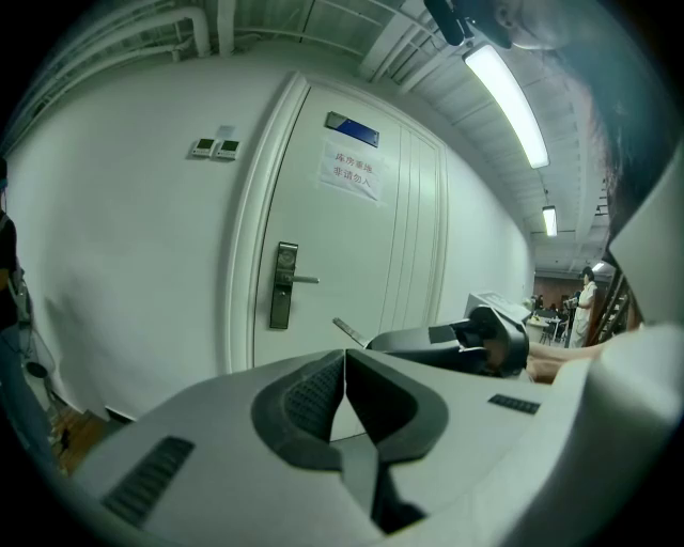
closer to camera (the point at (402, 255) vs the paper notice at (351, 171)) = paper notice at (351, 171)
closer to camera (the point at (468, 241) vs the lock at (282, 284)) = lock at (282, 284)
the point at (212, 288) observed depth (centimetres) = 49
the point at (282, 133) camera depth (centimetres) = 53
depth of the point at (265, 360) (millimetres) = 565
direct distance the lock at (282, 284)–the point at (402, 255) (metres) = 0.58
